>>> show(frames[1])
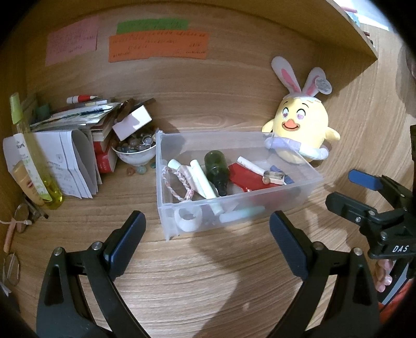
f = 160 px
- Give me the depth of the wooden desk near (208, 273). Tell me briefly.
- That's 168 mm.
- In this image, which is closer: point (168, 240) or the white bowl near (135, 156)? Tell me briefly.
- Going with point (168, 240).
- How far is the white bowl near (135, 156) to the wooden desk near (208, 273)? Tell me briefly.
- About 224 mm apart.
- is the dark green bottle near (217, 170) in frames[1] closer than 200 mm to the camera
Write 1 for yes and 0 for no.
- 0
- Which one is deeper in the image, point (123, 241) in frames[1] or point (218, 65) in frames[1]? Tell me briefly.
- Point (218, 65) in frames[1] is deeper.
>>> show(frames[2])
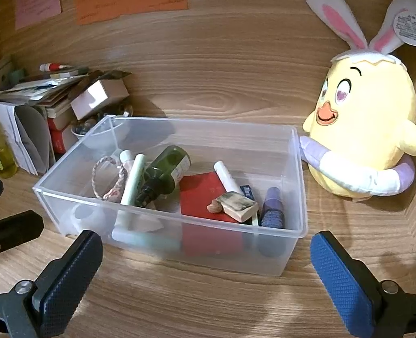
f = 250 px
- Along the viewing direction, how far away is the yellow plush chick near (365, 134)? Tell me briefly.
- It's about 210 mm away.
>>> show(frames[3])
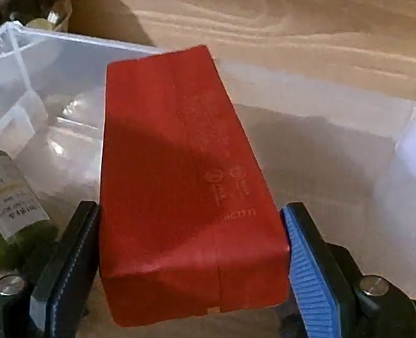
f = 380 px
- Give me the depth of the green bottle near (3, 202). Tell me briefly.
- I'd estimate 161 mm.
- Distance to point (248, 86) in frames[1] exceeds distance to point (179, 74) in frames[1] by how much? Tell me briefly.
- It's 56 mm deeper.
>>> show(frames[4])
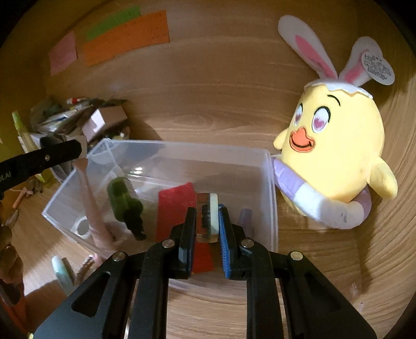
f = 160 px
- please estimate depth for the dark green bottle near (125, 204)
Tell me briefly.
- I'd estimate 178 mm.
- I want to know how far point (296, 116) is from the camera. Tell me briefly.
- I'd estimate 171 mm.
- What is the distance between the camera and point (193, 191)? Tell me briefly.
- Around 229 mm.
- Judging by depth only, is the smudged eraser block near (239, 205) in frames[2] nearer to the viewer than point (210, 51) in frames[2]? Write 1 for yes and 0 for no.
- 1
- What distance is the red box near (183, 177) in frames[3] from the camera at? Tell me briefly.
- The red box near (183, 177) in frames[3] sits about 125 mm away.
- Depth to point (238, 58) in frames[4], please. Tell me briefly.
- About 193 mm from the camera.
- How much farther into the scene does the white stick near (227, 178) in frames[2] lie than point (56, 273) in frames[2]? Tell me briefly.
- 224 mm behind.
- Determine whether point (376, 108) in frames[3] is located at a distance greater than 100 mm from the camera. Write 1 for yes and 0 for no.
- 1
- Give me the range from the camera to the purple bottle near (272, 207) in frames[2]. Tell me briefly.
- The camera is 252 mm from the purple bottle near (272, 207) in frames[2].
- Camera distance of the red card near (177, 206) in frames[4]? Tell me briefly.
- I'd say 209 mm.
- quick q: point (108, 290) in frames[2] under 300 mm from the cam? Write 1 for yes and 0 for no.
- 1
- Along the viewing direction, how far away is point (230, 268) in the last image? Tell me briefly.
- That's 66 mm.
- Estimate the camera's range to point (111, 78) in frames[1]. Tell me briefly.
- Maybe 249 mm.
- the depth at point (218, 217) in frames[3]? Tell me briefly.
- Somewhere near 112 mm.
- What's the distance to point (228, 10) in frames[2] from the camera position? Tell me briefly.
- The camera is 300 mm from point (228, 10) in frames[2].
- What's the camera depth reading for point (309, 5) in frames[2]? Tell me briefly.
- 266 mm, roughly.
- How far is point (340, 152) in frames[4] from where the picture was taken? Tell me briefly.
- I'd say 110 mm.
